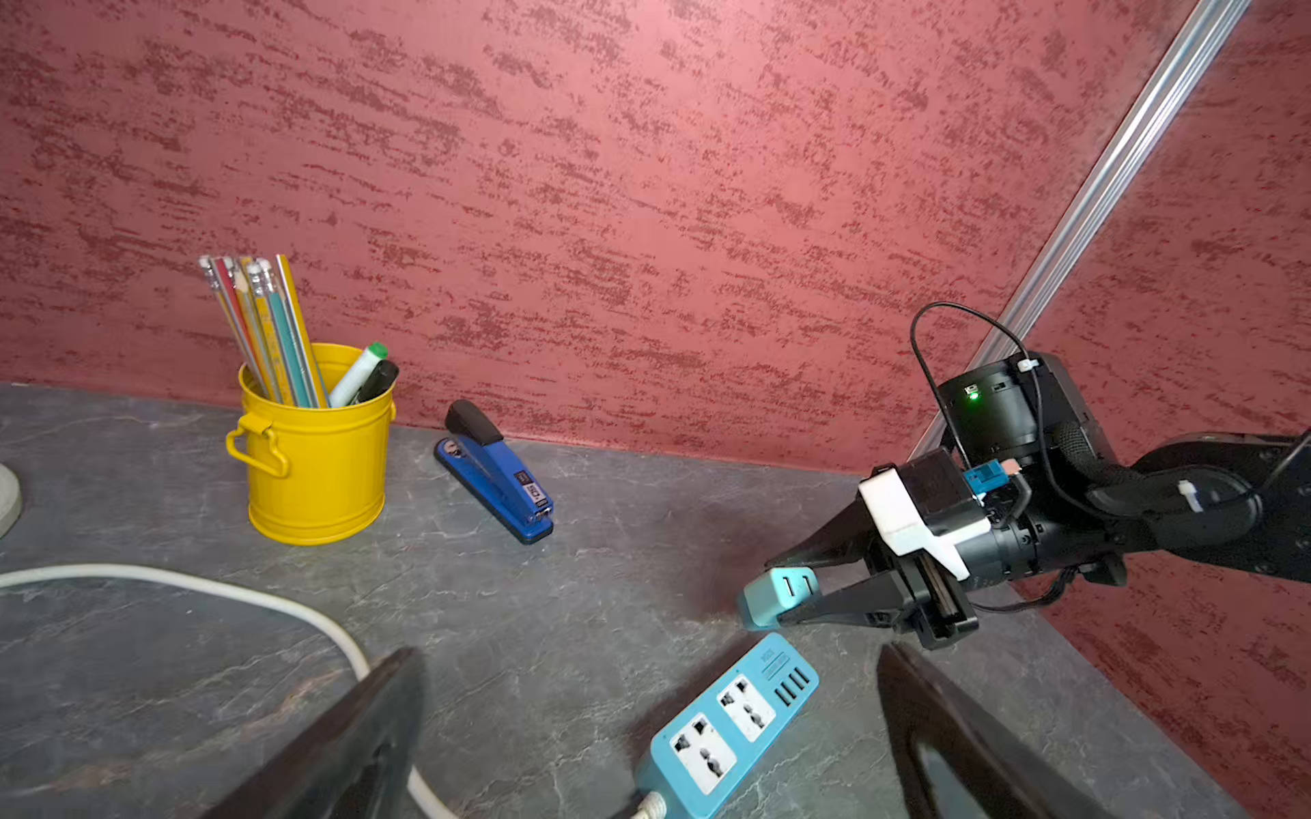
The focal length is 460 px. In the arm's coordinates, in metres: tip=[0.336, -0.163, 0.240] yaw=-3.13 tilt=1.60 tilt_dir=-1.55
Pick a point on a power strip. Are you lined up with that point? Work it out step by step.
Power strip: pixel (703, 752)
Spot straight below the gripper: below the image
Offset right in the image ≈ 0.104 m
Offset up in the image ≈ 0.113 m
Image right, in the arm's axes = (cos(yaw), sin(yaw)) = (cos(-3.13), sin(-3.13)) = (-1.000, -0.012)
Image up, in the arm's axes = (-sin(yaw), cos(yaw)) = (0.012, -1.000)
Move = offset right · image right + offset up · image up = 0.104 · (-1.000, -0.012) + 0.113 · (0.012, -1.000) = (-0.103, -0.114) m
New position = tip + move = (0.336, -0.163) + (-0.103, -0.114) = (0.233, -0.277) m
Distance to move = √((-0.103)² + (-0.114)²) = 0.154 m
Lined up (within 0.02 m)? 0.154 ≥ 0.02, so no
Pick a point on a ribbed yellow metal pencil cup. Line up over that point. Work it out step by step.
Ribbed yellow metal pencil cup: pixel (316, 453)
Spot straight below the gripper: below the image
Offset right in the image ≈ -0.194 m
Offset up in the image ≈ 0.208 m
Image right, in the arm's axes = (cos(yaw), sin(yaw)) = (cos(-3.13), sin(-3.13)) = (-1.000, -0.012)
Image up, in the arm's axes = (-sin(yaw), cos(yaw)) = (0.012, -1.000)
Move = offset right · image right + offset up · image up = -0.194 · (-1.000, -0.012) + 0.208 · (0.012, -1.000) = (0.196, -0.206) m
New position = tip + move = (0.336, -0.163) + (0.196, -0.206) = (0.532, -0.369) m
Distance to move = √(0.196² + (-0.206)²) = 0.284 m
Already lined up (within 0.02 m)? 0.284 ≥ 0.02, so no
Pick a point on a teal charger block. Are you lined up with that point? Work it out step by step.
Teal charger block: pixel (780, 590)
Spot straight below the gripper: below the image
Offset right in the image ≈ 0.127 m
Offset up in the image ≈ 0.161 m
Image right, in the arm's axes = (cos(yaw), sin(yaw)) = (cos(-3.13), sin(-3.13)) = (-1.000, -0.012)
Image up, in the arm's axes = (-sin(yaw), cos(yaw)) = (0.012, -1.000)
Move = offset right · image right + offset up · image up = 0.127 · (-1.000, -0.012) + 0.161 · (0.012, -1.000) = (-0.125, -0.163) m
New position = tip + move = (0.336, -0.163) + (-0.125, -0.163) = (0.211, -0.326) m
Distance to move = √((-0.125)² + (-0.163)²) = 0.205 m
Lined up (within 0.02 m)? 0.205 ≥ 0.02, so no
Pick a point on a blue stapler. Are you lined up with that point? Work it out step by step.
Blue stapler: pixel (475, 453)
Spot straight below the gripper: below the image
Offset right in the image ≈ -0.114 m
Offset up in the image ≈ 0.315 m
Image right, in the arm's axes = (cos(yaw), sin(yaw)) = (cos(-3.13), sin(-3.13)) = (-1.000, -0.012)
Image up, in the arm's axes = (-sin(yaw), cos(yaw)) = (0.012, -1.000)
Move = offset right · image right + offset up · image up = -0.114 · (-1.000, -0.012) + 0.315 · (0.012, -1.000) = (0.118, -0.314) m
New position = tip + move = (0.336, -0.163) + (0.118, -0.314) = (0.454, -0.477) m
Distance to move = √(0.118² + (-0.314)²) = 0.335 m
Lined up (within 0.02 m)? 0.335 ≥ 0.02, so no
